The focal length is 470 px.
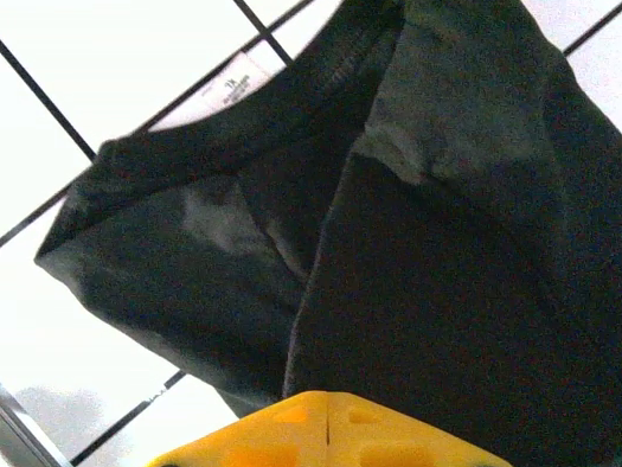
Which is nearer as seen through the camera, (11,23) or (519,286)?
(519,286)

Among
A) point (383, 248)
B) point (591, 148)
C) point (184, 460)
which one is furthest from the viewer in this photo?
point (591, 148)

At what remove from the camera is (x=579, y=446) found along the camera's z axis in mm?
174

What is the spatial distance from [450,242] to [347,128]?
7.2 centimetres

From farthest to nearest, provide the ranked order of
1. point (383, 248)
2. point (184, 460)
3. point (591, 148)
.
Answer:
point (591, 148)
point (383, 248)
point (184, 460)

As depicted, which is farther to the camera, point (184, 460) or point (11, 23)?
point (11, 23)

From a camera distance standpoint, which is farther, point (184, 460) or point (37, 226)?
point (37, 226)

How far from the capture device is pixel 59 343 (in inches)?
8.46

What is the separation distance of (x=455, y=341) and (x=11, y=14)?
0.24 metres

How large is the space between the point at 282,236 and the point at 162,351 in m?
0.07

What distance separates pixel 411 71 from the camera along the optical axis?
19.7 cm

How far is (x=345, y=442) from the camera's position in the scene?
0.228 feet

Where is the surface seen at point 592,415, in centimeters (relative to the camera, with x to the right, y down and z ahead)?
(11.1, 7.1, 17.9)

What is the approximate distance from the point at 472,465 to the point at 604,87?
238 mm

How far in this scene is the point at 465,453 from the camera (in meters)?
0.07

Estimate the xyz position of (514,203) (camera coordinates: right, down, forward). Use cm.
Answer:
(8.4, -1.2, 19.1)

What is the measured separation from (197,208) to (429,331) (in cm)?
10.8

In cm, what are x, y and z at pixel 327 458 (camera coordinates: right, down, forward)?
(0.2, 3.2, 6.5)

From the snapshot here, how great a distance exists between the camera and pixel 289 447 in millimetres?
69

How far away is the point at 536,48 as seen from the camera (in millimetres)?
200

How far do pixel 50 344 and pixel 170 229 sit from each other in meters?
0.08

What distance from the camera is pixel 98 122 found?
8.65 inches

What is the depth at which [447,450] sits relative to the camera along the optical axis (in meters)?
0.07
